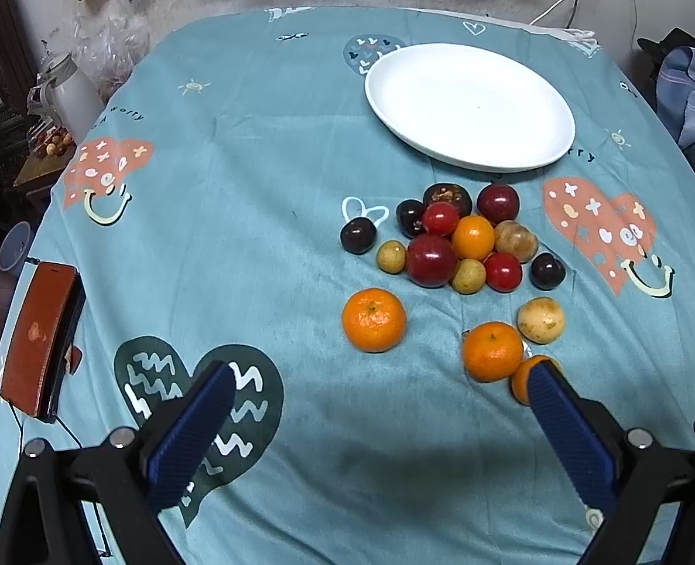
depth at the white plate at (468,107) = 38.4 centimeters.
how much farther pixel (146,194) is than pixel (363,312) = 8.9 centimeters.
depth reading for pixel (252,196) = 33.1 centimeters.
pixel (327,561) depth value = 19.2 centimeters.
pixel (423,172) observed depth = 33.9 centimeters.
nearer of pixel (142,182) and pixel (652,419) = Pixel (652,419).
